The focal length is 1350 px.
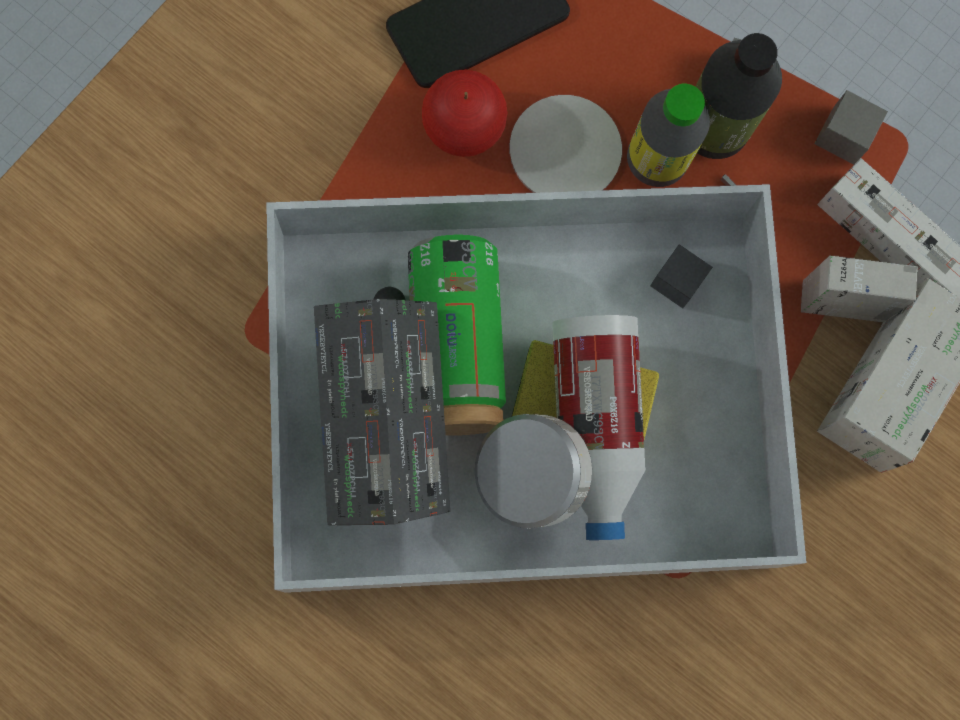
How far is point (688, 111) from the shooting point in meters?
1.04

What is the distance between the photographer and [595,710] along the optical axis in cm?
107.0

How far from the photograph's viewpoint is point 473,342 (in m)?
1.05

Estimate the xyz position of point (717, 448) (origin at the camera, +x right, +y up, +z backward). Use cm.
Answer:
(19.5, -7.3, -111.1)

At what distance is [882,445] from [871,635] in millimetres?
160

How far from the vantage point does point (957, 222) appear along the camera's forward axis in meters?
2.06

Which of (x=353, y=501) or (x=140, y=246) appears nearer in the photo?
(x=353, y=501)

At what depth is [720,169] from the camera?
1162mm

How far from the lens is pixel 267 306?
1122 millimetres

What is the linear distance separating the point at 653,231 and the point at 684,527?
250 mm

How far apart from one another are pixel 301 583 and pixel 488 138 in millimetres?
389

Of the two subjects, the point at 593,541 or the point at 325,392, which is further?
the point at 593,541

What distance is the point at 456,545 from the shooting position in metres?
1.09

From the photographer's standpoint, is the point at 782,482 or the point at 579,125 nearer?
the point at 782,482

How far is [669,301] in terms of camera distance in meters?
1.13

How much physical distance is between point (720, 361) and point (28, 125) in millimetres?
1312

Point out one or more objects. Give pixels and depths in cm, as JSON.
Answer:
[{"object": "bottle", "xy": [603, 410], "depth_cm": 102.4}, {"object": "can", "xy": [533, 471], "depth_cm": 100.3}]

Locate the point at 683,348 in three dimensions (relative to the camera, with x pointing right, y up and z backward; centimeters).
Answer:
(16.9, 1.0, -112.6)
